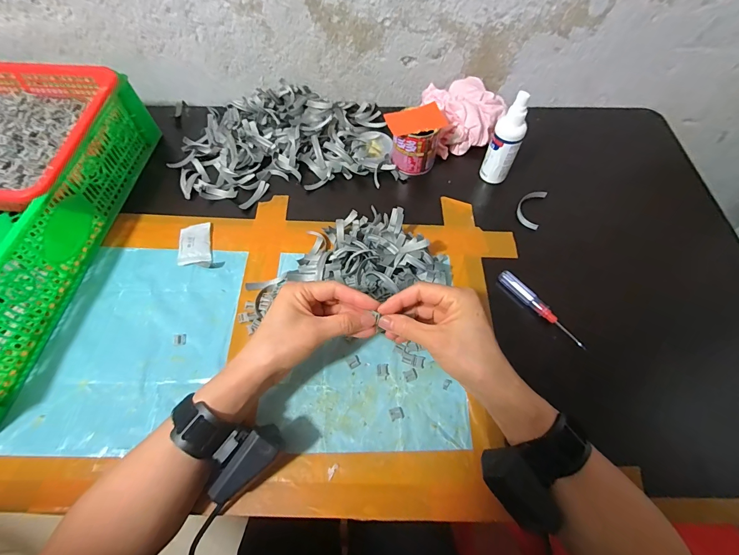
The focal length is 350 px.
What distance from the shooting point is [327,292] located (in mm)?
331

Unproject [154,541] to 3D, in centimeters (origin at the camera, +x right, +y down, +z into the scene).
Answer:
(-17.8, 21.8, 28.8)

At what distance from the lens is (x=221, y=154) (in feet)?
1.779

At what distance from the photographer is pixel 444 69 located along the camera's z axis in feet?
1.837

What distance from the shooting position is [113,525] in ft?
0.895

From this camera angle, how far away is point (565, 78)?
56.5 cm

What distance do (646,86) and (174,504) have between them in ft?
2.826

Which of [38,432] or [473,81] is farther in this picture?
[473,81]

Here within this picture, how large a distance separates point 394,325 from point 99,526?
0.282m

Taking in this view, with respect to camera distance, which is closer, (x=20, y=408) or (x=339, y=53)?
(x=20, y=408)

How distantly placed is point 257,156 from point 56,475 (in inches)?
17.49

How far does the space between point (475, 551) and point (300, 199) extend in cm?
85.5

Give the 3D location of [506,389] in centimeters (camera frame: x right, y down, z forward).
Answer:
(11.4, 9.3, 29.0)

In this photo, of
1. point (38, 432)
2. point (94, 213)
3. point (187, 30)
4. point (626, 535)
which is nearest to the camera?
point (626, 535)

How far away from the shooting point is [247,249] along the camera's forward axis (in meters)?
0.467

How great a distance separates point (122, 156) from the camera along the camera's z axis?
50.9cm

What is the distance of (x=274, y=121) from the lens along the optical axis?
0.530 metres

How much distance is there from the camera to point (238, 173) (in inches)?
20.79

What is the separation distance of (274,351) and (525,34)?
0.566 metres

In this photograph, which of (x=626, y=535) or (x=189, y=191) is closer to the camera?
(x=626, y=535)

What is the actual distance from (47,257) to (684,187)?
88.9 cm

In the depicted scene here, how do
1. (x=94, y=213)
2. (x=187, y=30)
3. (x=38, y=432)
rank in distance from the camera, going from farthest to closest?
(x=187, y=30) > (x=94, y=213) > (x=38, y=432)

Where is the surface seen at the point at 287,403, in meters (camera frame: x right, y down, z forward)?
(-0.086, 0.132, 0.366)
